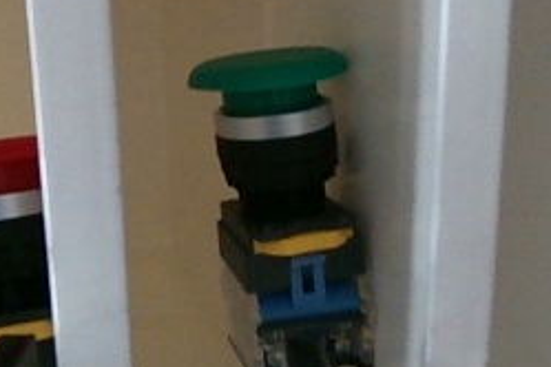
Tell me the distance from the viewpoint to the green-capped button. (Unit: cm) 19.9cm
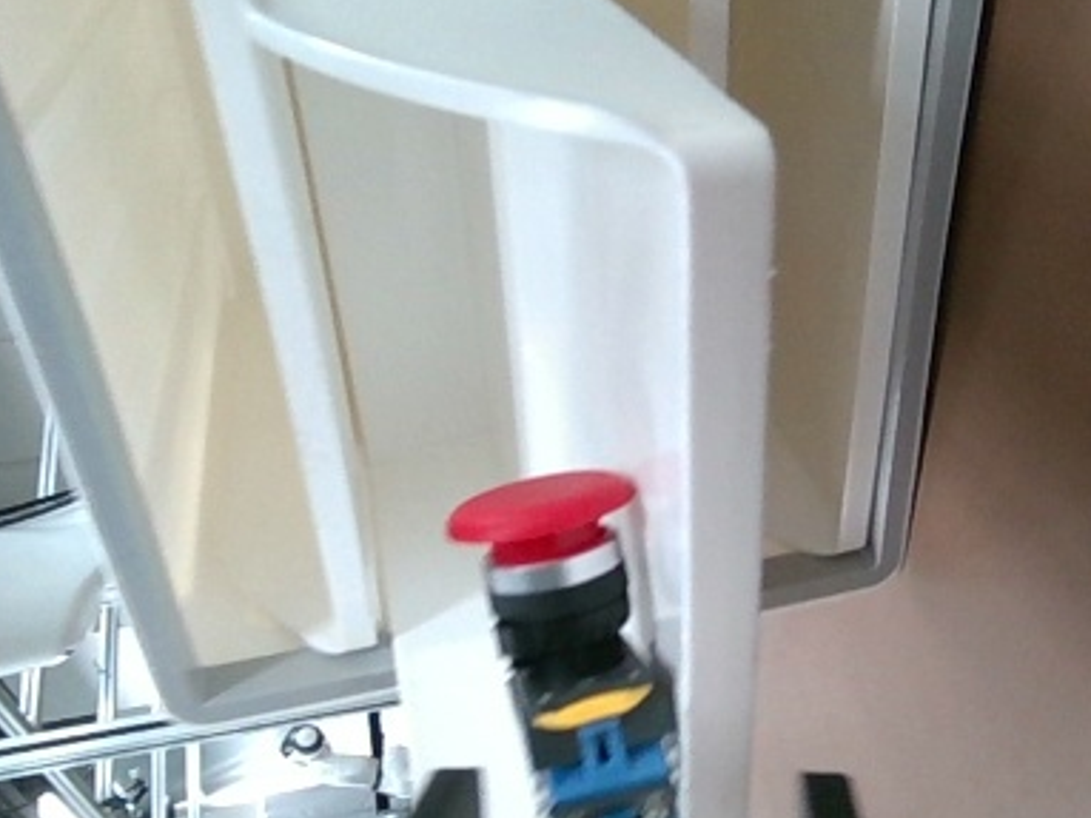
Tell me the distance from the viewpoint to the red-capped button. (Unit: cm) 21.4cm
